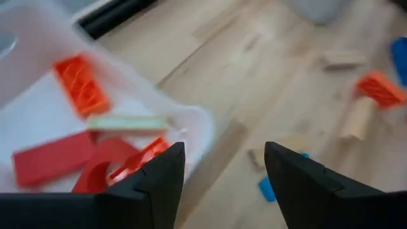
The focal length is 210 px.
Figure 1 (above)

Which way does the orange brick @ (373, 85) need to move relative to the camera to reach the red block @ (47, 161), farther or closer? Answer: closer
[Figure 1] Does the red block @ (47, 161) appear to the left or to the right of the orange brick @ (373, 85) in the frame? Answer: left
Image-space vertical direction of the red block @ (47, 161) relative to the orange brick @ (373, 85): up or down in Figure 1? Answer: down
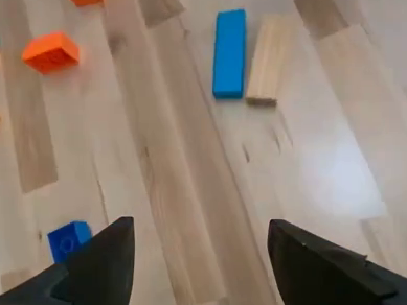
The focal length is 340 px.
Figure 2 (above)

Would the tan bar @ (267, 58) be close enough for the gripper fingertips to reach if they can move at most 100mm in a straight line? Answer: no
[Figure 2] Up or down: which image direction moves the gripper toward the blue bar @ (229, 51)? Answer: up
